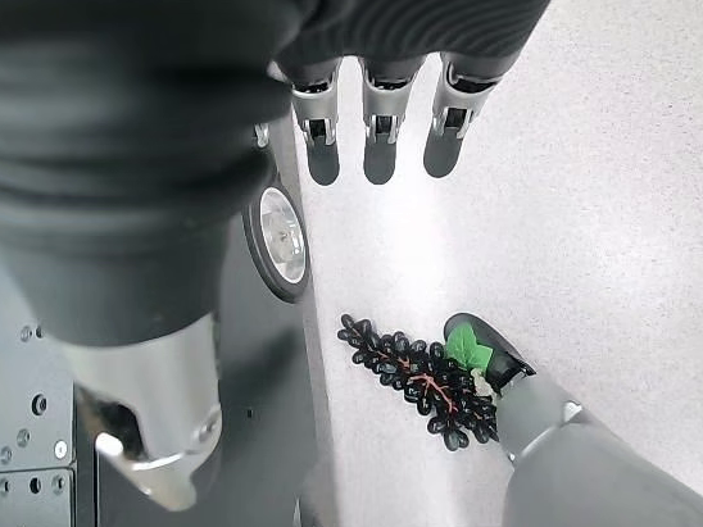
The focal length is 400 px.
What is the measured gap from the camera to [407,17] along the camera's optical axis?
7.9 centimetres

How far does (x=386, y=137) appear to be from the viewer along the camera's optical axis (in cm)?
17.7

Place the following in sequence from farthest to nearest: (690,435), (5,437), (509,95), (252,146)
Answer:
(509,95) > (690,435) > (5,437) > (252,146)

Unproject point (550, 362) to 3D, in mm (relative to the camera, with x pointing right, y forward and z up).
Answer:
(272, 574, -136)

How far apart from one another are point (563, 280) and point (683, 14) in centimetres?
41.1

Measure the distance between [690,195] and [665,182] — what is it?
3.4 cm

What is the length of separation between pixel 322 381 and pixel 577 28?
65.8 cm

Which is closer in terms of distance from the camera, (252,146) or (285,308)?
(252,146)

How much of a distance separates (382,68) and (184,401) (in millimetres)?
113

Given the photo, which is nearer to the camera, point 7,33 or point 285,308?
point 7,33

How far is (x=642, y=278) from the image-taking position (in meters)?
0.567

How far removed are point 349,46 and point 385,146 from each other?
95mm

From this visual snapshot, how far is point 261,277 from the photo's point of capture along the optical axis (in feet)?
1.656

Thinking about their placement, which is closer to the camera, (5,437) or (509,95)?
(5,437)

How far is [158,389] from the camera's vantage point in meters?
0.067

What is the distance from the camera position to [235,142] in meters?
0.058

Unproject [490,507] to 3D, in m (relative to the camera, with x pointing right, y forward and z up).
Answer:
(0.189, 0.562, -0.334)

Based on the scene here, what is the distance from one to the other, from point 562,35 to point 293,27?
0.733 metres

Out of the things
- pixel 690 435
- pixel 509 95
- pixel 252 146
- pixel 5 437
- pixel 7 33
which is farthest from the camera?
pixel 509 95

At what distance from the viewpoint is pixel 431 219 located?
64.7cm

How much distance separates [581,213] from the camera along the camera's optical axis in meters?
0.598

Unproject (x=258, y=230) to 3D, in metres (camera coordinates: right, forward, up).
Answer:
(-0.121, 0.521, 0.043)

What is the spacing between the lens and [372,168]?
0.631 feet
